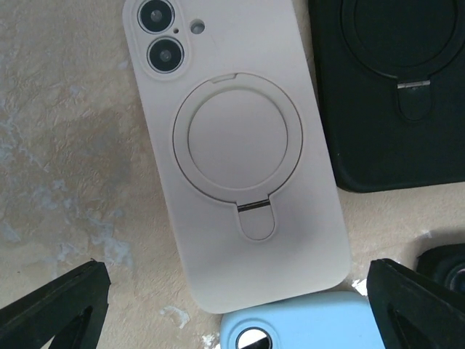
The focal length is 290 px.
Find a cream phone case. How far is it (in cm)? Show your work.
Position in the image: (220, 65)
Opposite edges: (157, 161), (319, 122)
Span in pixels = sqrt((319 - 157)^2 + (161 - 122)^2) = 167 px
Actual span ≈ 7.4 cm
Depth = focal length * actual span / span in pixels = 290 * 7.4 / 167 = 12.9 cm
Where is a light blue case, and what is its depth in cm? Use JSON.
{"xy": [331, 320], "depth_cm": 12.8}
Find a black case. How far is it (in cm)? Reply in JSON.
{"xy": [389, 56], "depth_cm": 12.3}
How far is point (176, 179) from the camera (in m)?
0.126
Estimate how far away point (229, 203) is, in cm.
12.5
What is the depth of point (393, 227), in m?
0.136
